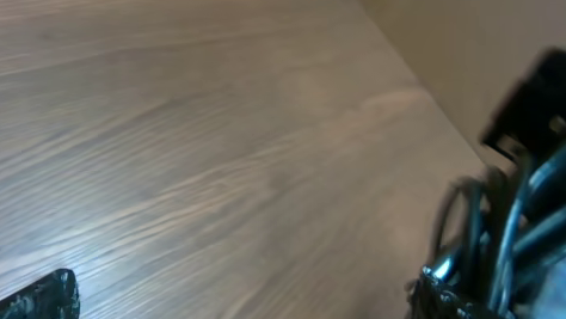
the spot at pixel column 239, row 2 distance from lens:
28.9 in
depth gap the spot at pixel column 440, row 213 vs the spot at pixel column 545, row 261:
23.6 in
the spot at pixel column 110, row 2 distance from lens:
22.6 in
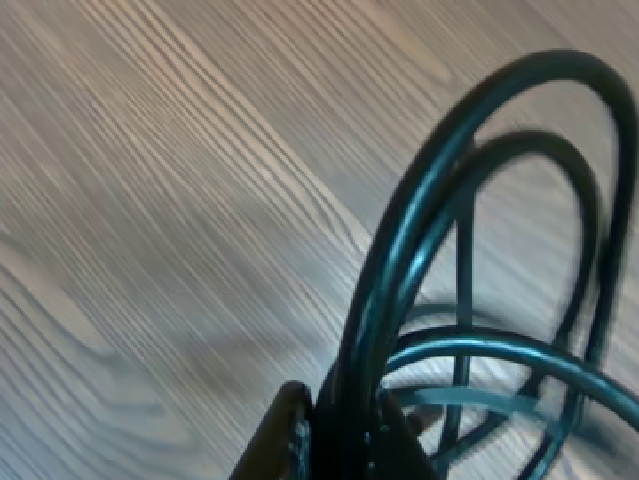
the spot at pixel column 93, row 20 distance from lens:
14.8 in
depth gap the spot at pixel column 386, row 56 vs the spot at pixel column 359, row 443:
12.2 in
the spot at pixel column 43, row 360 distance from lens:
13.5 in
